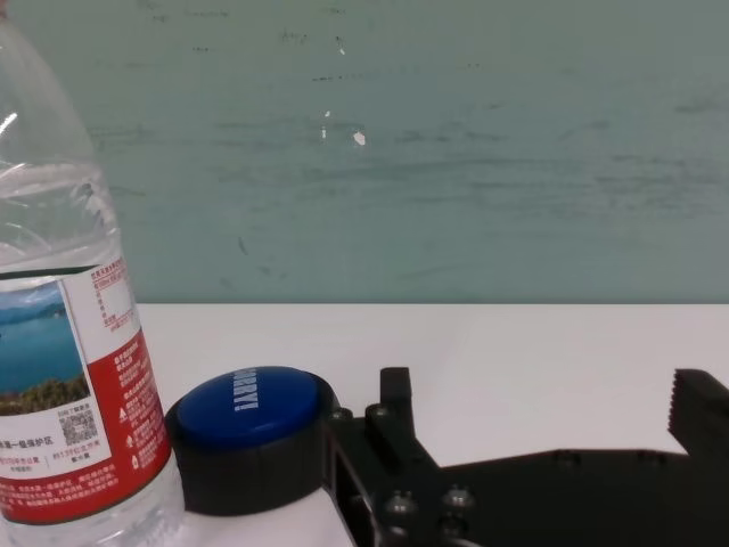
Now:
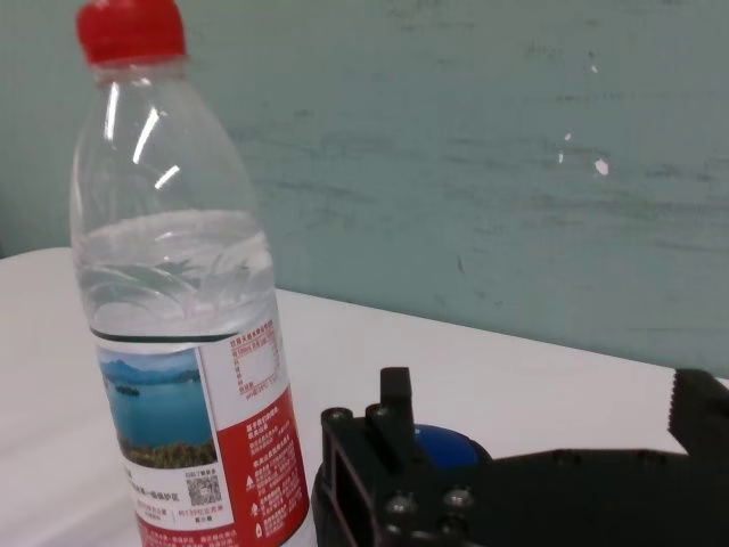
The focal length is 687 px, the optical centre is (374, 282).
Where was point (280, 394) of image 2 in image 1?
[137, 332]
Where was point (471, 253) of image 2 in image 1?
[250, 232]
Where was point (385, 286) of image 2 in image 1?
[164, 279]
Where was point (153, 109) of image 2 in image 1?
out of view
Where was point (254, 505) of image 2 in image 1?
[129, 437]
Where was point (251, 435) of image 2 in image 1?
[119, 368]
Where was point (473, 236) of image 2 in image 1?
[250, 215]
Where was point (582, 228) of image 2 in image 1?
[349, 194]
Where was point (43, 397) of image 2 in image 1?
out of view
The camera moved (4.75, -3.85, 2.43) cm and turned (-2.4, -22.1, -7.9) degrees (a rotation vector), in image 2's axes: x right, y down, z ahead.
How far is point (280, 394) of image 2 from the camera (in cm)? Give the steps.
In image 1: (137, 332)
Lens distortion: small
Corrected for the turn = (137, 332) rotated by (2.4, 22.1, 7.9) degrees = (408, 288)
Disparity in x = 408 - 280 = 128 px
Pixels from centre = 408 - 374 = 34 px
Depth = (focal length × move right - pixels from centre × move ahead) / disparity = (687 × 4.75 - 34 × 2.43) / 128 = (3263.25 - 82.62) / 128 = 3180.63 / 128 = 24.8 cm
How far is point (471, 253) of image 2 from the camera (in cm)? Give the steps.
In image 1: (250, 232)
Lens distortion: small
Corrected for the turn = (250, 232) rotated by (2.4, 22.1, 7.9) degrees = (528, 204)
Disparity in x = 528 - 471 = 57 px
Pixels from centre = 528 - 374 = 154 px
Depth = (focal length × move right - pixels from centre × move ahead) / disparity = (687 × 4.75 - 154 × 2.43) / 57 = (3263.25 - 374.22) / 57 = 2889.03 / 57 = 50.7 cm
